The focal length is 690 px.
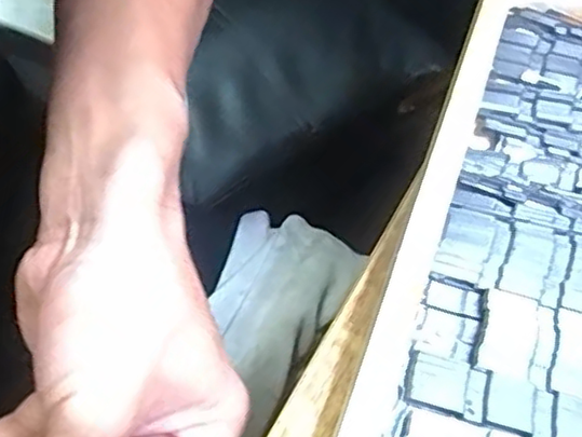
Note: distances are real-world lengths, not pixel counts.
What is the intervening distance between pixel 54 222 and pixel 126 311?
0.05 meters

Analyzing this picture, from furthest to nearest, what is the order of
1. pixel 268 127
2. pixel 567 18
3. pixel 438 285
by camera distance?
pixel 268 127
pixel 567 18
pixel 438 285

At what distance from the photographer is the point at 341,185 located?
77.4 cm

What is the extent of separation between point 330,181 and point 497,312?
0.53m

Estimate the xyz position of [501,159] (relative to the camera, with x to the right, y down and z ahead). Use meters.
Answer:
(0.090, -0.026, 0.294)

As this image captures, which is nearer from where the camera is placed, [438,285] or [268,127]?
[438,285]

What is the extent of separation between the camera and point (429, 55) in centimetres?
81.7

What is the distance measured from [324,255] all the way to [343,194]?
24.5cm

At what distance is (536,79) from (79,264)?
8.81 inches

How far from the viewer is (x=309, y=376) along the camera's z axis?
0.841ft

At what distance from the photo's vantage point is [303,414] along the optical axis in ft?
0.81

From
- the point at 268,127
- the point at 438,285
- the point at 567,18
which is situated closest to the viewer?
the point at 438,285

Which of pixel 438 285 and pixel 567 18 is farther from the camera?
pixel 567 18

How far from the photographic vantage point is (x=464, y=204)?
0.915ft

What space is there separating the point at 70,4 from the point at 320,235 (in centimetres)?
30.6

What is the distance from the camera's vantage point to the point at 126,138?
0.26 m

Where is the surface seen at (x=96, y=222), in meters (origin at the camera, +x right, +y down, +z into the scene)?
(-0.067, 0.001, 0.239)

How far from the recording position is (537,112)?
31.2cm

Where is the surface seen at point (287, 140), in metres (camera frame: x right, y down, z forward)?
(-0.003, -0.090, 0.789)

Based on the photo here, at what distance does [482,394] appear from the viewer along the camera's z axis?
0.24 m

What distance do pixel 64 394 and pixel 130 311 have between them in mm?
32

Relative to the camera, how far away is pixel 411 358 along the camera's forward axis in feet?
0.80
